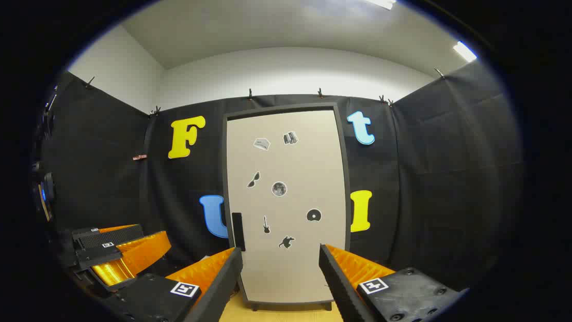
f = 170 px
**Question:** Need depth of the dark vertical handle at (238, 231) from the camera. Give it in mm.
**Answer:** about 462 mm

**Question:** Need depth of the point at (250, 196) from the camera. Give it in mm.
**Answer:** about 488 mm

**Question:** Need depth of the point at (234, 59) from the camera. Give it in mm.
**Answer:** about 1643 mm

